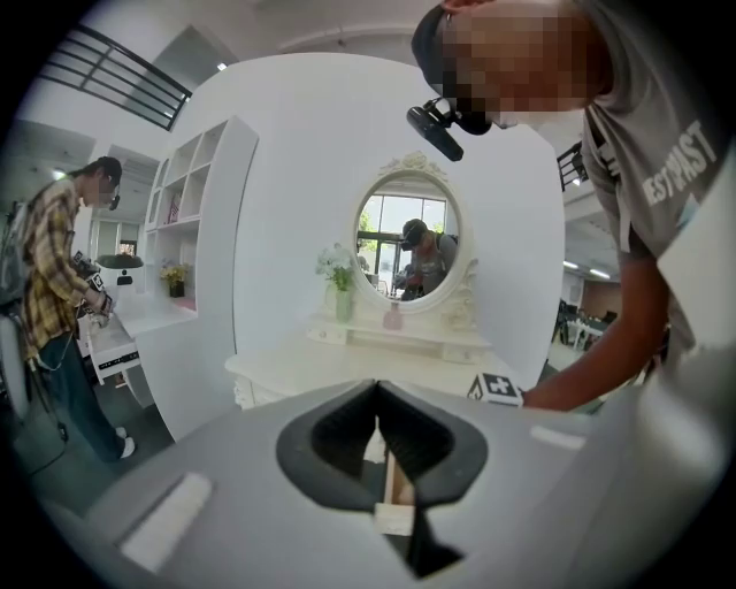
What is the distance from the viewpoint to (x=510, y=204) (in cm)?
62.5

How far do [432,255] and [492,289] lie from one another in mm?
314

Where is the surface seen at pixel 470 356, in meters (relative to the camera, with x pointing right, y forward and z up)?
(0.399, 0.632, -0.235)

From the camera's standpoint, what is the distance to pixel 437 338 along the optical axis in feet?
2.188

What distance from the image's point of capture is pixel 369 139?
0.630 m

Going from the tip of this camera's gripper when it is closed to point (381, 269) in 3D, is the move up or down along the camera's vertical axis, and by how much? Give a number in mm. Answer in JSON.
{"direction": "up", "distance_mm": 173}

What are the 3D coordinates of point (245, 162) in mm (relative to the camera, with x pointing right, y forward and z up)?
(-696, 683, 745)

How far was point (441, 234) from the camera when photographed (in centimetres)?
67.9

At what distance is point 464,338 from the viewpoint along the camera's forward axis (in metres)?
0.666

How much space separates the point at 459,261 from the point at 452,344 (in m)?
0.336

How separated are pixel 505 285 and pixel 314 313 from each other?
860 millimetres

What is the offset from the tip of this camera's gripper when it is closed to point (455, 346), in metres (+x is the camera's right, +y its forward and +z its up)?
(0.324, 0.530, -0.141)

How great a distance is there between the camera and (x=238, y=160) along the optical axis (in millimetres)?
647

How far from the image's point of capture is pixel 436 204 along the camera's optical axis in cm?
66.9

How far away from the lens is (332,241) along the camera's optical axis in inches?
27.83

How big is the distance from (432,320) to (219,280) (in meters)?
1.057

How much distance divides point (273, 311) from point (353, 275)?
17.70 inches

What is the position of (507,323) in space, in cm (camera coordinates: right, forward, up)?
(64.0, 69.7, -12.2)

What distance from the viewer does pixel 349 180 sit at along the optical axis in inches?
26.17

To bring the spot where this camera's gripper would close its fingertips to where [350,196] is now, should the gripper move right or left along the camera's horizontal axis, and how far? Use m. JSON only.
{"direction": "left", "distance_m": 0.103}

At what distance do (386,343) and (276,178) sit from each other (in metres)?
0.941

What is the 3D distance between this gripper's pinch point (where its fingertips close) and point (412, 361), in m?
0.554
